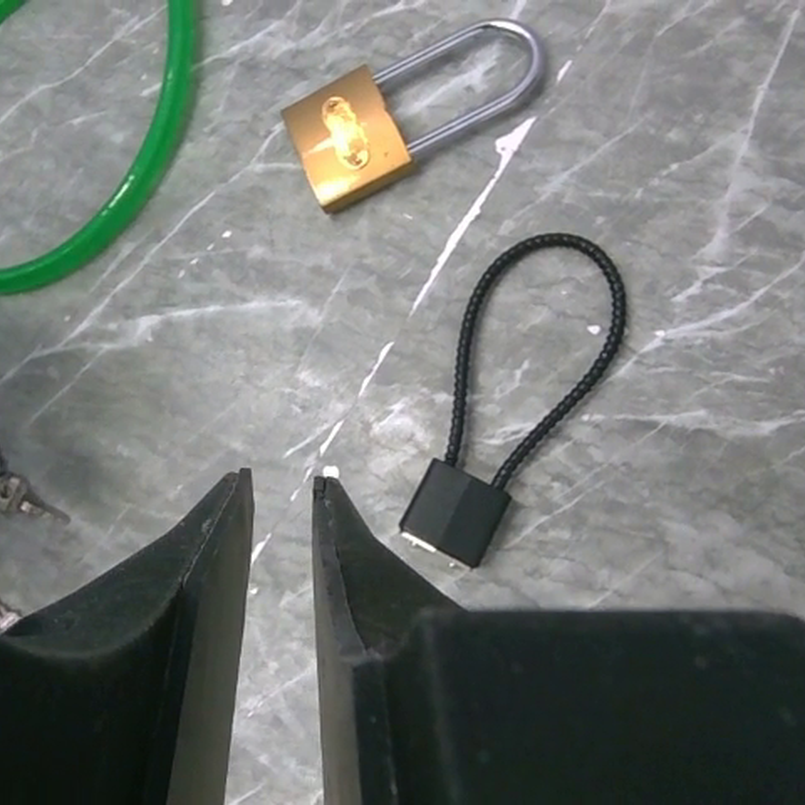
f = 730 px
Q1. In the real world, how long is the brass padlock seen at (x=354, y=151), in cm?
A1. About 11.4cm, I think.

